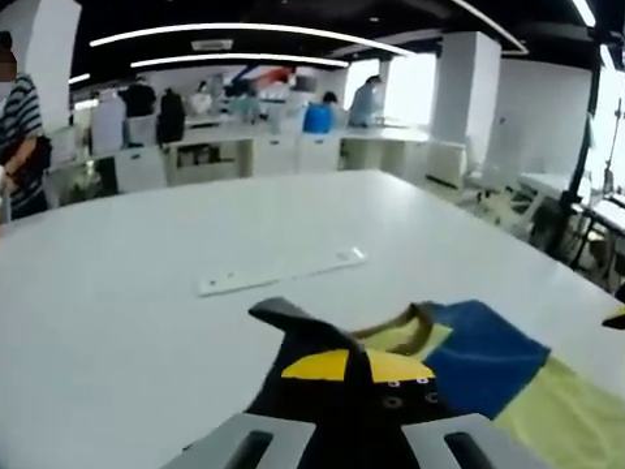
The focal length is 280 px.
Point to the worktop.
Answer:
[123, 318]

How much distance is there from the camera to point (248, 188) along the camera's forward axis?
2.792 feet

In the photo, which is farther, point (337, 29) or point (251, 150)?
point (337, 29)

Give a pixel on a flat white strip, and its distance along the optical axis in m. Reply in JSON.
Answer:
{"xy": [279, 272], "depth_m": 0.447}

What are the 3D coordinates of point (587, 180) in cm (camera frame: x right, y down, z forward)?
(79.3, -16.3, 48.9)

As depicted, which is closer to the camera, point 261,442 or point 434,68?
point 261,442

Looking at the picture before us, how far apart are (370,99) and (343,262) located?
3.321 m

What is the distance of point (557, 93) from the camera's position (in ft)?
7.816

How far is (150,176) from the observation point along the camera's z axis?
1.891 metres

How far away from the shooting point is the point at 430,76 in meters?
4.102

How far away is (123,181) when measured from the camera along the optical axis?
181.2 centimetres

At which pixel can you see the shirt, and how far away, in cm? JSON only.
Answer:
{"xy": [552, 408], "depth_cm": 17.7}

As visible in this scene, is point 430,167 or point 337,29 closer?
point 430,167

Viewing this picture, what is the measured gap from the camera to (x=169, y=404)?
0.725 ft

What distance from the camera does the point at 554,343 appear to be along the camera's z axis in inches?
10.47

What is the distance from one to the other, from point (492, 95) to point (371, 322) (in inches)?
173.30

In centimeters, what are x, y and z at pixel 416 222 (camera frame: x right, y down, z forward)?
(25.6, -3.1, 65.2)

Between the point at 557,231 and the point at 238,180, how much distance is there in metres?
1.071

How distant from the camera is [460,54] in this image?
293.9 cm

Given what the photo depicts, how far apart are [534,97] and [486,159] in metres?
1.371
